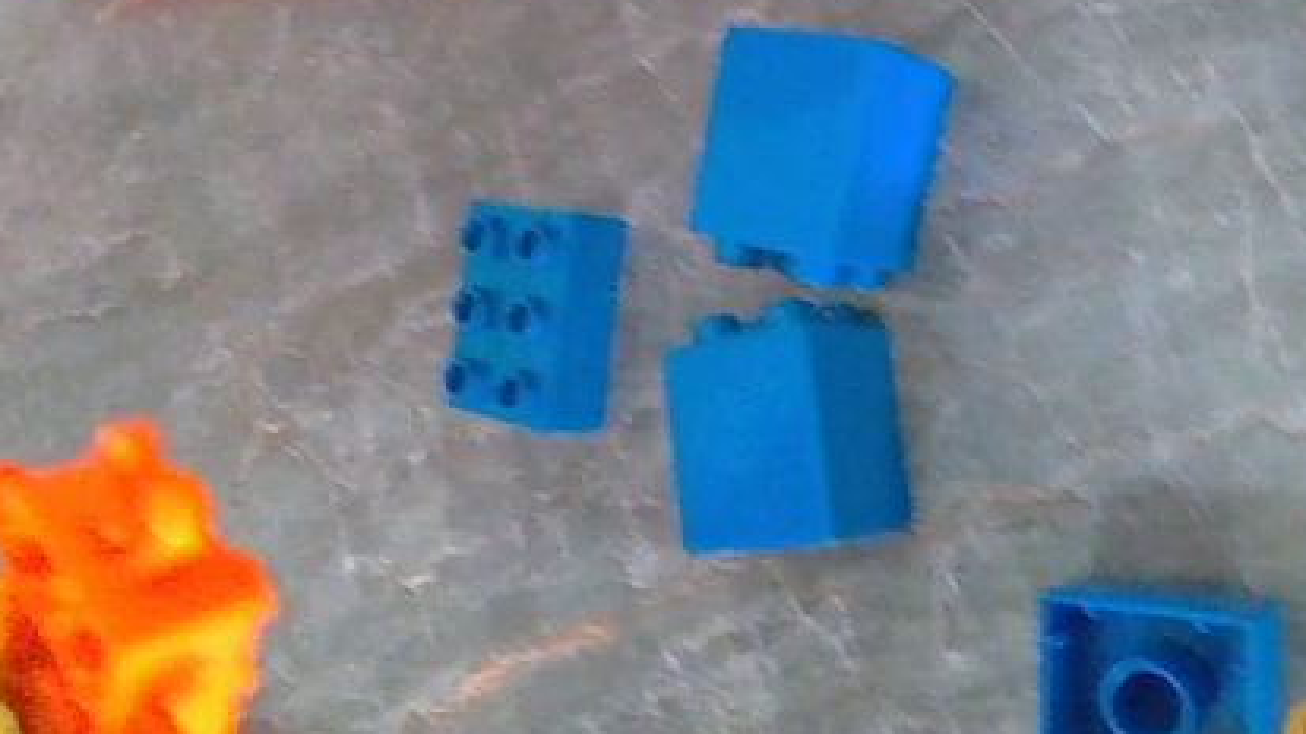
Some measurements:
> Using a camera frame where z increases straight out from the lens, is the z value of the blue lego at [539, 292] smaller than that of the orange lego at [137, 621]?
no
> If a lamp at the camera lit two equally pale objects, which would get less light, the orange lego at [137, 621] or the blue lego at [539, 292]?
the blue lego
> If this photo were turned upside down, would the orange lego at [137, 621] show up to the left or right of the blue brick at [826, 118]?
right
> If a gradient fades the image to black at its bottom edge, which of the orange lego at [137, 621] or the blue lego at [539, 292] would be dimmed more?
the orange lego
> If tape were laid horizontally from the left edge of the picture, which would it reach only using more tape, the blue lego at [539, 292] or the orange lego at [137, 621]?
the blue lego
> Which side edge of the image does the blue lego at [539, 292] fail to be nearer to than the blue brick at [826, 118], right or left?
right
